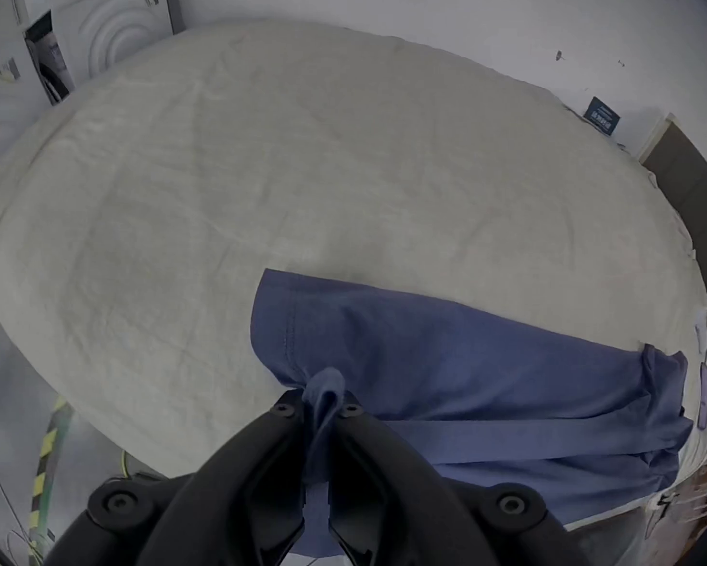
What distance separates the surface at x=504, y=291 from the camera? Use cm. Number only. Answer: 23.8
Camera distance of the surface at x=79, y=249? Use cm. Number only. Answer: 18.2
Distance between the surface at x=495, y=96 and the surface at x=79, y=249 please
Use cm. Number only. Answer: 80.9
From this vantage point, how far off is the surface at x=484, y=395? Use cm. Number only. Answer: 19.1
